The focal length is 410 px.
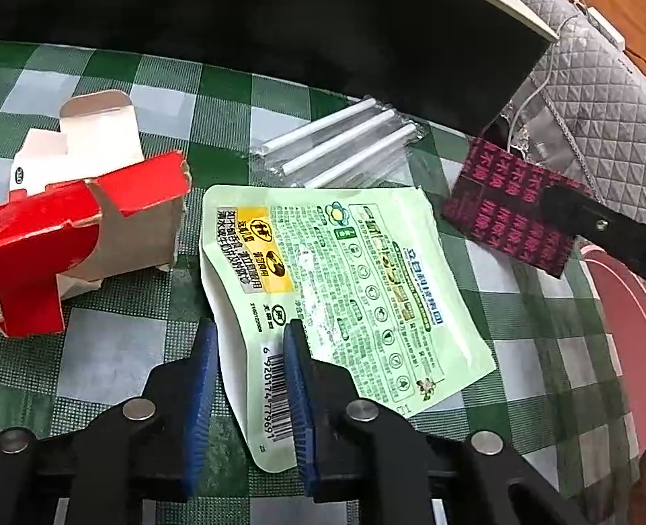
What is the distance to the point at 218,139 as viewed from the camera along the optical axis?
175mm

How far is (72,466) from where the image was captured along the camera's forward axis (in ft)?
0.197

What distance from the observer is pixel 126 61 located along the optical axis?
6.86 inches

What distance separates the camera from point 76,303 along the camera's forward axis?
0.116 metres

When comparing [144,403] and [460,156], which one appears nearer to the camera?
[144,403]

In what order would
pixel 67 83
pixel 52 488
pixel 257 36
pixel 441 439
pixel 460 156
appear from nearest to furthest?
pixel 52 488 < pixel 441 439 < pixel 67 83 < pixel 257 36 < pixel 460 156

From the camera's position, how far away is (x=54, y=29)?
0.158m

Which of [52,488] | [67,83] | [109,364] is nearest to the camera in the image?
[52,488]

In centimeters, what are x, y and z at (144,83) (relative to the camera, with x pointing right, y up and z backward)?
(-8.4, 8.7, -17.3)

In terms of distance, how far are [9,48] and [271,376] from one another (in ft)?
0.680

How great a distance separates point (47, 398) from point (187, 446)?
6.1 centimetres

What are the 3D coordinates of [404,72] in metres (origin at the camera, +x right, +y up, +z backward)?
(0.052, 0.110, -0.224)

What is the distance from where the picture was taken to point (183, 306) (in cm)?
13.2

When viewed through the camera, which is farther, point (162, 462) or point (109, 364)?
point (109, 364)

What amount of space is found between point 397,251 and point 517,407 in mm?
94

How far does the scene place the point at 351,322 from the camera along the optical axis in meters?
0.151

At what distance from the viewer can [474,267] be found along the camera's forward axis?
204 mm

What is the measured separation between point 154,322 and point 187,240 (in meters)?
0.035

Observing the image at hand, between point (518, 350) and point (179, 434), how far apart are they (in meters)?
0.171

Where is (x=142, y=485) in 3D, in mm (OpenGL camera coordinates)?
(-30, -41, -62)

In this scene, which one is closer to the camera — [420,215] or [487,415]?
[487,415]

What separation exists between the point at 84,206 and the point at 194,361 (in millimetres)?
48

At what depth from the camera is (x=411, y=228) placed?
0.626ft
